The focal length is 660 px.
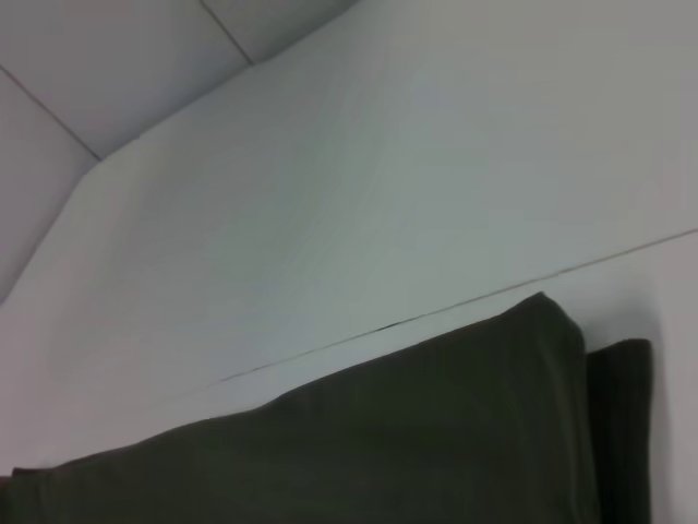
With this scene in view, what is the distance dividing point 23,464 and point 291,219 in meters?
0.332

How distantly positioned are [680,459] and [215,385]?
33.0 centimetres

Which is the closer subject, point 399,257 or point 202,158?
point 399,257

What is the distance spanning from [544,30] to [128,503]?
483mm

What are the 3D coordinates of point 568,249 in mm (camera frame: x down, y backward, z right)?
(-9, -374, 120)

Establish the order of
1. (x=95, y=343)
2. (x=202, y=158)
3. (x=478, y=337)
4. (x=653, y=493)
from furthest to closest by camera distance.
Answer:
(x=202, y=158) → (x=95, y=343) → (x=478, y=337) → (x=653, y=493)

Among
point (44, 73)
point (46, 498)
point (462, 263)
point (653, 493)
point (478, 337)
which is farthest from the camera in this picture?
point (44, 73)

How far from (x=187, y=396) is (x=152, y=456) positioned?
5.0 centimetres

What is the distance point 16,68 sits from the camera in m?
1.056

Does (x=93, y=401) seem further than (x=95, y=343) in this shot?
No

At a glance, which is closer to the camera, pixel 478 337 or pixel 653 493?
pixel 653 493

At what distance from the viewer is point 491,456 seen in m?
0.310

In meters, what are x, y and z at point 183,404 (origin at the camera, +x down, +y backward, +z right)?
(0.107, -0.509, -0.131)

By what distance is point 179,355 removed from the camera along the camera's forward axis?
1.848ft

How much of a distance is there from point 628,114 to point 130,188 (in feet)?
2.383

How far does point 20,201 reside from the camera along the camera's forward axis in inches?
41.30

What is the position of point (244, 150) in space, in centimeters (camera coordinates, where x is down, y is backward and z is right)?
(-13.4, -77.7, -13.0)

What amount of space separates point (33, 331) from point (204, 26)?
1.540ft

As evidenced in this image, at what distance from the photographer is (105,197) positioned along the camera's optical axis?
0.999m

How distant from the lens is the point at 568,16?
535mm

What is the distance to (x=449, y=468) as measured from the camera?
32.0 cm

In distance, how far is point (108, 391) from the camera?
0.599 meters

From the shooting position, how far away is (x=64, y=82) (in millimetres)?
1059
